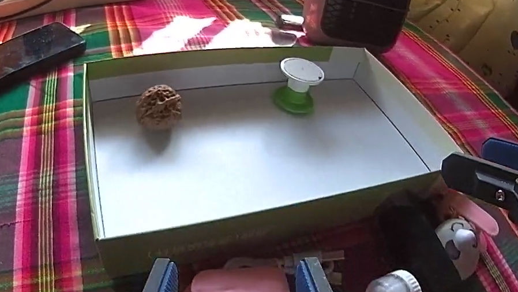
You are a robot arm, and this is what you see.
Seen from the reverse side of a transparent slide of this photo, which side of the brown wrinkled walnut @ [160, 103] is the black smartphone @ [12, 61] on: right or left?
Right
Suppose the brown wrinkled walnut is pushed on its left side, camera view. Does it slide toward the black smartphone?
No
